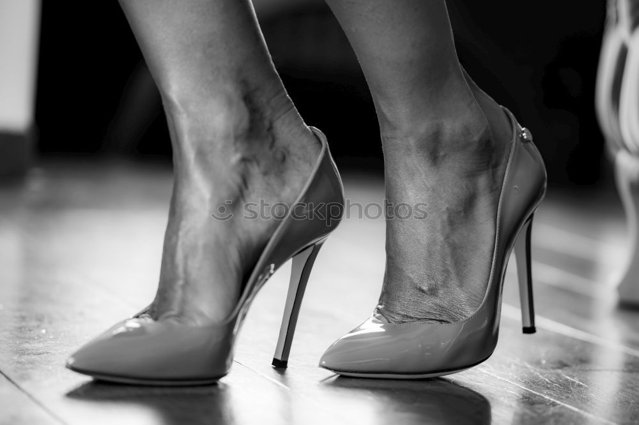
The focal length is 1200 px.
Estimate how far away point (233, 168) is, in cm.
88.0
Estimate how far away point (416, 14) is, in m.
0.880
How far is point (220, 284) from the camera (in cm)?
85.5
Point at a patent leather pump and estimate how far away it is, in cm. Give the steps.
Pixel: (216, 340)
Edge pixels: (111, 380), (343, 202)
Span in the image = sqrt((343 - 111)^2 + (380 - 202)^2) = 292 px
True span ≈ 20.5 cm
Distance = focal length * true span / span in the image = 1200 * 20.5 / 292 = 84.2 cm
